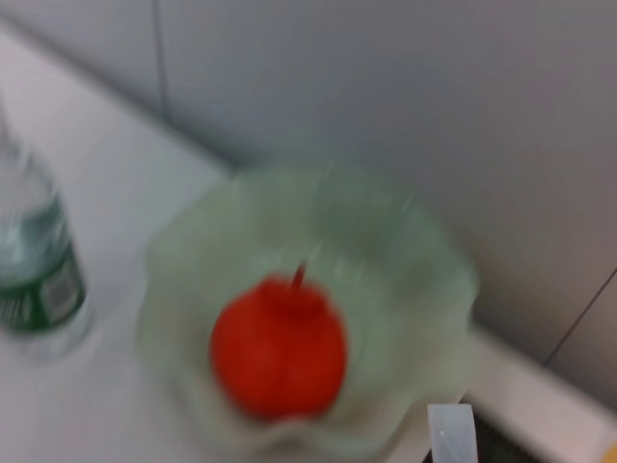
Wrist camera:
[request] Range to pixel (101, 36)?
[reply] 543 mm
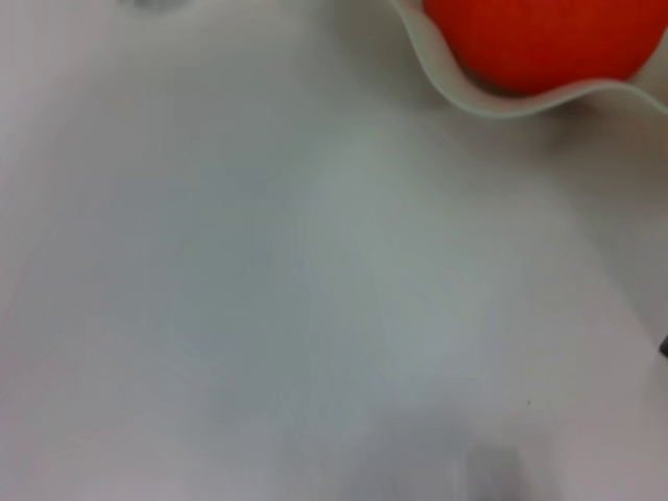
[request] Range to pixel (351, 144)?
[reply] 237 mm
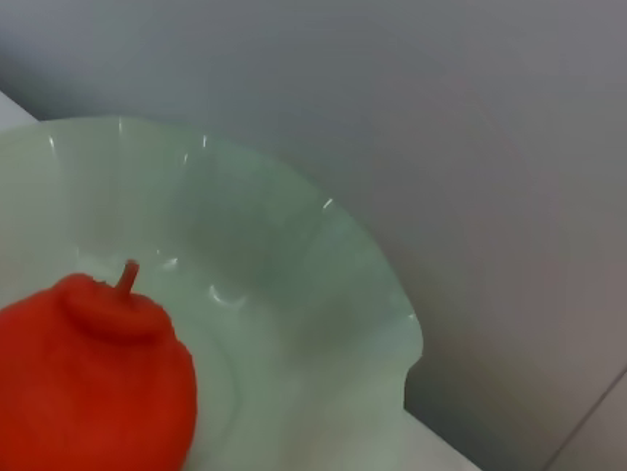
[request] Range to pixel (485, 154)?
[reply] 354 mm
